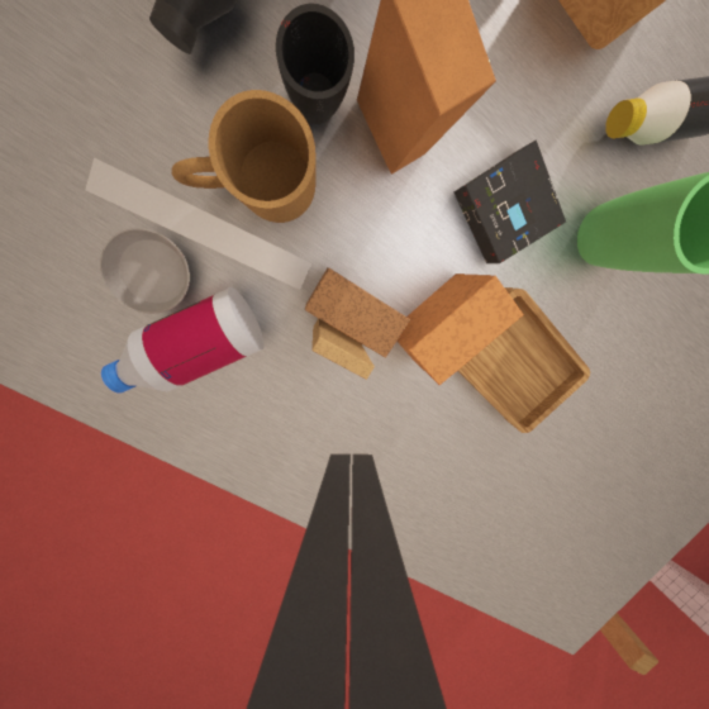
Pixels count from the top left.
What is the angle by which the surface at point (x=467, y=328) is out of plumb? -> 90°
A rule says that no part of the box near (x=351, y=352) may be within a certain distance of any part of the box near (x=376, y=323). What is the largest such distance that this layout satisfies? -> 4 millimeters
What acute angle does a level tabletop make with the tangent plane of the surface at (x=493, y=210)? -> 0°
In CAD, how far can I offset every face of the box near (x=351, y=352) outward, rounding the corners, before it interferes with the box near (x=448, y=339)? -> 35 millimeters
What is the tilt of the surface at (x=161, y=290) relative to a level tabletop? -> 0°
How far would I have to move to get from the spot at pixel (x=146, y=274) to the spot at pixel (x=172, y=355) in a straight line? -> 99 millimeters
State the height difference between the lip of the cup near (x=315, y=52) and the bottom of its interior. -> 60 millimeters
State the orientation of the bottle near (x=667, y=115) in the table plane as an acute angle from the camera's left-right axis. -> 9°
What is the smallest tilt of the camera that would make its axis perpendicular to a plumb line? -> 73°
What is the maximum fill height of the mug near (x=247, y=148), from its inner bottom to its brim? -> 79 millimeters
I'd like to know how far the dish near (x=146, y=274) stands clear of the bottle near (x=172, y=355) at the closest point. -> 7 millimeters
